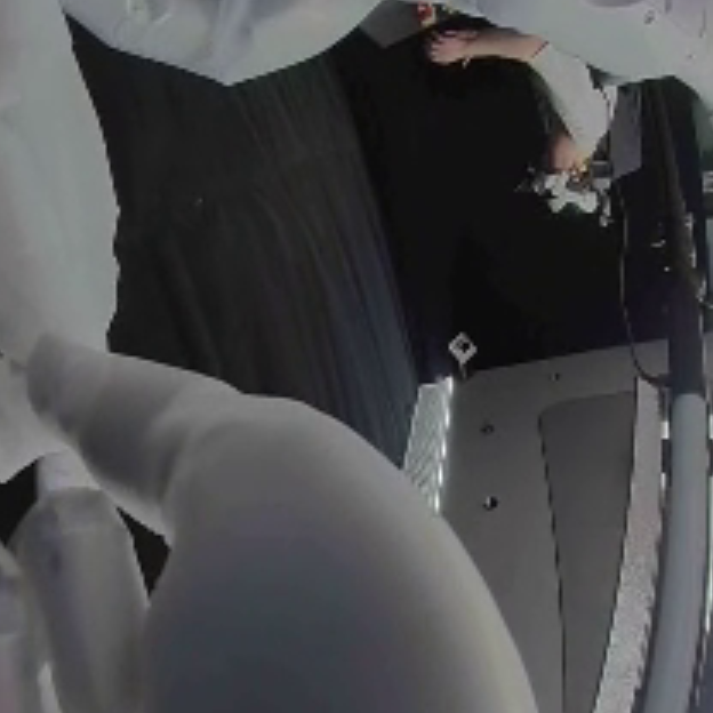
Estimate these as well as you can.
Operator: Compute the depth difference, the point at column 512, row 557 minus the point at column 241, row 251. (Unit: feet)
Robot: About 2.3 ft
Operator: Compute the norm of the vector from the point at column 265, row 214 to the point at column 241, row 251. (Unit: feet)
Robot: About 0.7 ft
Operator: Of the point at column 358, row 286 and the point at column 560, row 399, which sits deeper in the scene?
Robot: The point at column 560, row 399
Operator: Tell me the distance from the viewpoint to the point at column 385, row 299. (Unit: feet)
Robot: About 8.4 ft
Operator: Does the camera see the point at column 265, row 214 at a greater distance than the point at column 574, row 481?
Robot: No
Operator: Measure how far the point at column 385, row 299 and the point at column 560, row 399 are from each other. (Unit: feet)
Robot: About 3.6 ft
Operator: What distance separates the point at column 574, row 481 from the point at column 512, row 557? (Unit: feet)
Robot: About 1.6 ft
